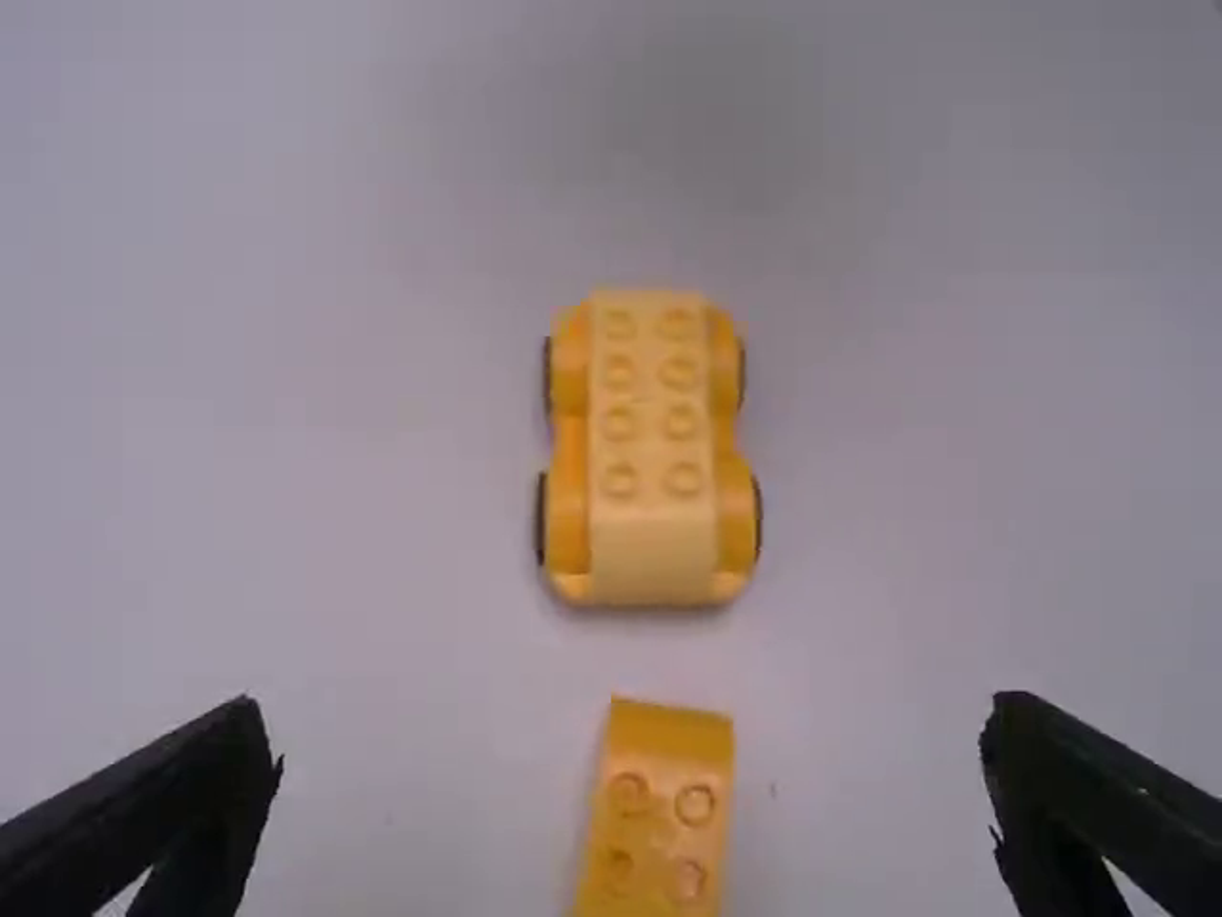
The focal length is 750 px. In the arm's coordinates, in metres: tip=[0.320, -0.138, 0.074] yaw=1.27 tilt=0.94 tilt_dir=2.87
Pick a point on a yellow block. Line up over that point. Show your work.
Yellow block: pixel (659, 822)
Going straight down, the gripper lands at: (648, 791)
Error right in the picture ~ 0.002 m
Error up in the picture ~ -0.007 m
Picture right, in the arm's axes = (cos(yaw), sin(yaw)) = (cos(1.27), sin(1.27)) = (0.296, 0.955)
Picture up, in the arm's axes = (-sin(yaw), cos(yaw)) = (-0.955, 0.296)
Move = error right * picture right + error up * picture up = 0.002 * (0.296, 0.955) + (-0.007) * (-0.955, 0.296) = (0.007, 0.000) m
New position = tip + move = (0.320, -0.138) + (0.007, 0.000) = (0.327, -0.138) m
Length of the move = sqrt(0.007**2 + 0.000**2) = 0.007 m
Lined up before moving (within 0.02 m)? 0.007 < 0.02, so yes
